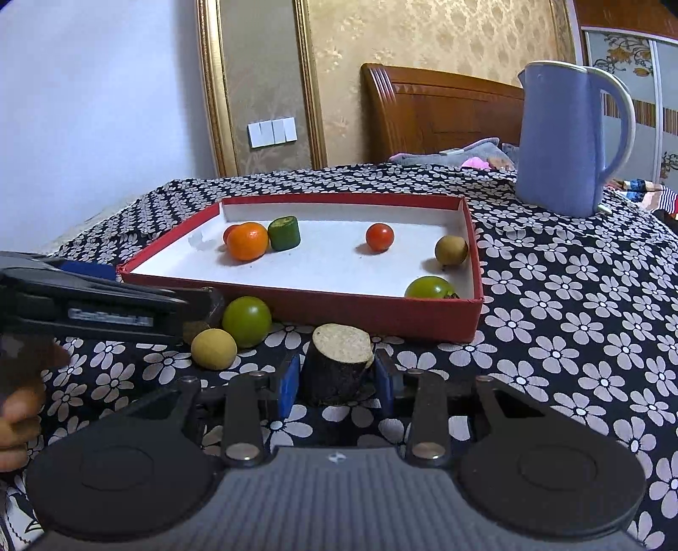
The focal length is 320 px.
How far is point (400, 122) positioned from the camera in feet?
3.832

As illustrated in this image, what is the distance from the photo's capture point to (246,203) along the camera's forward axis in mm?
400

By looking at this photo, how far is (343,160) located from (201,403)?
4.207 ft

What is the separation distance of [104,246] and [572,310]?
2.120ft

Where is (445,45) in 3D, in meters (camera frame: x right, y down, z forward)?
(0.557, -1.208, 1.212)

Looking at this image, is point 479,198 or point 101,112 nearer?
point 479,198

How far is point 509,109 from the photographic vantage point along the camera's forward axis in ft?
4.714

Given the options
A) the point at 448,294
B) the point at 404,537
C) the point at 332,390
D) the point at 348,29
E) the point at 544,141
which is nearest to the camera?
the point at 404,537

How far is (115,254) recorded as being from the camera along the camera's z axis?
1.305ft

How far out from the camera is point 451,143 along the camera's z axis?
1.319 m

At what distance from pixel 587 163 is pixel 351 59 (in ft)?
3.617

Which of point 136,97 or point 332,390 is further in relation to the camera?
point 136,97

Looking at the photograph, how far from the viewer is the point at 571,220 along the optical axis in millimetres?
348

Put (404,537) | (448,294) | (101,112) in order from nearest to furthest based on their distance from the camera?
(404,537), (448,294), (101,112)

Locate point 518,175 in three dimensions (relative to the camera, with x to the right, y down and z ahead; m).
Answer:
(0.296, -0.176, 0.434)

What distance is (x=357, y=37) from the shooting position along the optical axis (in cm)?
103.7

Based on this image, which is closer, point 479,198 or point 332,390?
point 332,390

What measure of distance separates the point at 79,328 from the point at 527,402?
154mm

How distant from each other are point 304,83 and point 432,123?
596 mm

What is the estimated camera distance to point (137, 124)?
2.835ft

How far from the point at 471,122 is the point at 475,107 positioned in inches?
4.04

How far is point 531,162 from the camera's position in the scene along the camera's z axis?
1.290 ft

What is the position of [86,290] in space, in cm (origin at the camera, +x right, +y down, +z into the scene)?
(-9.8, 0.3, 9.6)
